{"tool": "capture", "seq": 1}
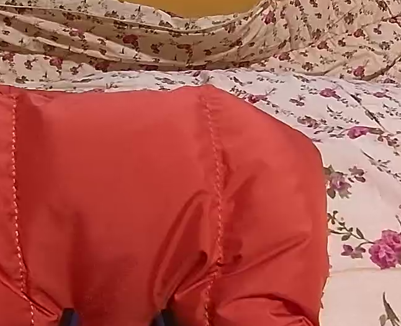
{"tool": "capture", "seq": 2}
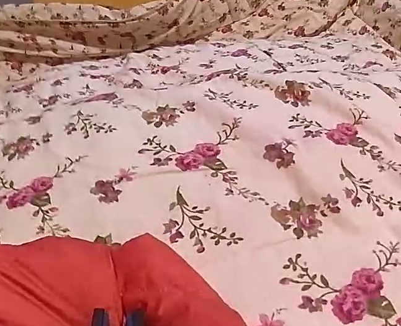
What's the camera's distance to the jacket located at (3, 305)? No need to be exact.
about 11 cm
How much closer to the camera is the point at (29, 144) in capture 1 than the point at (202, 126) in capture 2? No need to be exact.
14 cm
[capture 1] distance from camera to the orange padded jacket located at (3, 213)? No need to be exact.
about 10 cm
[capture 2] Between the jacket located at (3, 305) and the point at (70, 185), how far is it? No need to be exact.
about 11 cm
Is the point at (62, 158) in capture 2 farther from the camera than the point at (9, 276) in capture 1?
yep
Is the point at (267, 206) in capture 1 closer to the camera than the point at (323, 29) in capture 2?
yep
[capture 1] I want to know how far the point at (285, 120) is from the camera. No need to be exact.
about 42 cm
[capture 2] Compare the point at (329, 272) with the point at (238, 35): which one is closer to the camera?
the point at (329, 272)
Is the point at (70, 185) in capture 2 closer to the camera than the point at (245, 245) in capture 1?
nope
